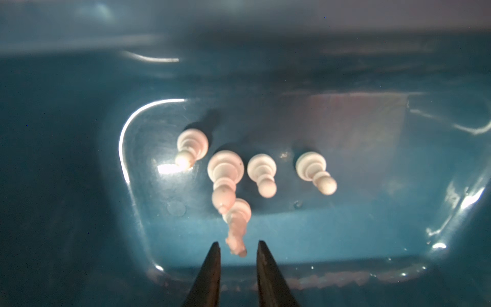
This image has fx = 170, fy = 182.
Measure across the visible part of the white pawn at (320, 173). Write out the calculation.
Physical size ≈ 2.2 cm
Edge pixels: (299, 158), (336, 185)
Size in pixels = √((336 − 299)² + (185 − 158)²) = 46 px
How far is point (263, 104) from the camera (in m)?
0.086
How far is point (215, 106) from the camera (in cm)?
8.5
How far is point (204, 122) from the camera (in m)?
0.088
